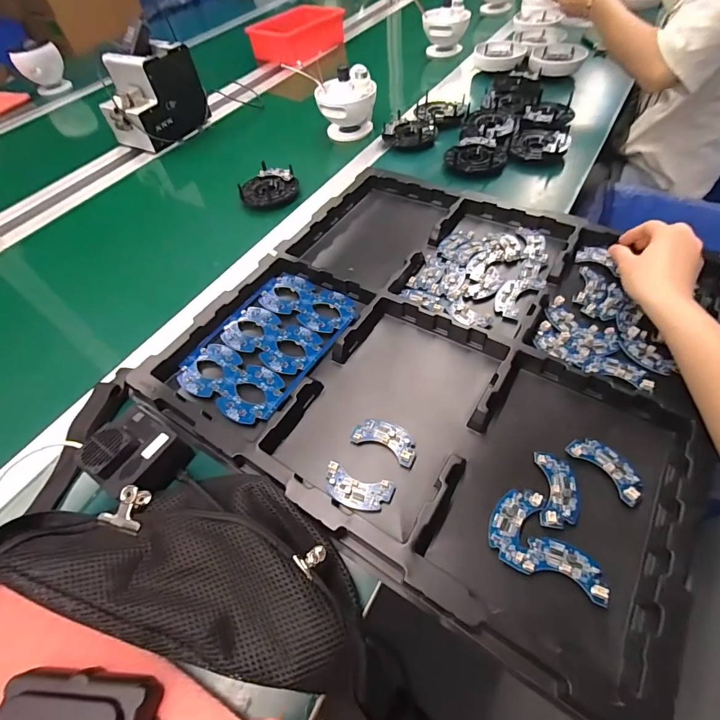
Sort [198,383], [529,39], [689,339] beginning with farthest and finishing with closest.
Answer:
[529,39]
[198,383]
[689,339]

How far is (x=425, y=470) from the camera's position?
0.365m

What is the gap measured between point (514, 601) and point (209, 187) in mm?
1016

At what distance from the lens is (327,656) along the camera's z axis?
0.877 ft

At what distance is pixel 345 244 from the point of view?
603mm

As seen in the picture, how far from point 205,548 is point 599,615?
0.975 feet

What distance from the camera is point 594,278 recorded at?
1.596ft

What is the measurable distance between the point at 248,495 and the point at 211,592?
0.245 feet

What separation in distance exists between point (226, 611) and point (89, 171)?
0.927 meters

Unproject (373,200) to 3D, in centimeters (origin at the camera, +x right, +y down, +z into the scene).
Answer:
(2.2, -26.1, 63.9)

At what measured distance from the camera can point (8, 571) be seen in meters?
0.277

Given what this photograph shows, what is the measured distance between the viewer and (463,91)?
96.8 centimetres

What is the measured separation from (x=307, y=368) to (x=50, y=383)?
0.851 m

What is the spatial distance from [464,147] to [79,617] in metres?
0.777

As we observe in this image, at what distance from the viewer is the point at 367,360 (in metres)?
0.450

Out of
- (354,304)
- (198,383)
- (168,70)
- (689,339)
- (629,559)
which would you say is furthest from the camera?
(168,70)

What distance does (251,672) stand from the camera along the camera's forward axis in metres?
0.267

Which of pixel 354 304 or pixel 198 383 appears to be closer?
pixel 198 383

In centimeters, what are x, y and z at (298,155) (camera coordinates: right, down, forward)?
(-16.3, -53.9, 102.9)

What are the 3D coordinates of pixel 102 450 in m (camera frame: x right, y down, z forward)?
(-0.235, 0.082, 0.357)

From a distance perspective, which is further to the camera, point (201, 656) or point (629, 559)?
point (629, 559)

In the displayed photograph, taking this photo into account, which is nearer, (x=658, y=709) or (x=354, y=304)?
(x=658, y=709)

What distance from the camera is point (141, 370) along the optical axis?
1.438 ft
